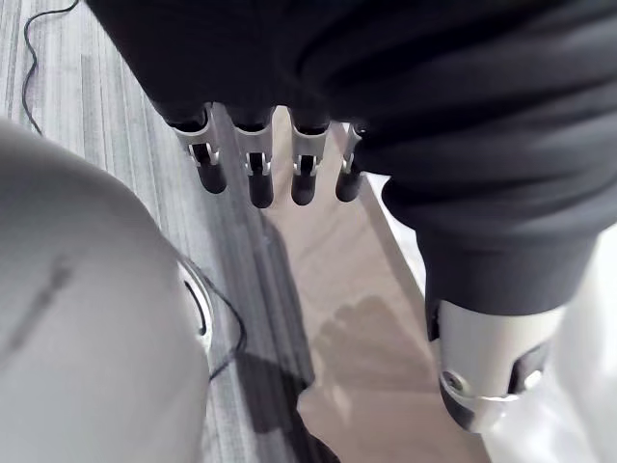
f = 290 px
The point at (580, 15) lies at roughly 4 cm from the camera.
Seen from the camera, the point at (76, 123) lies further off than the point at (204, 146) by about 54 cm.
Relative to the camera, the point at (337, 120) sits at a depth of 6 cm.
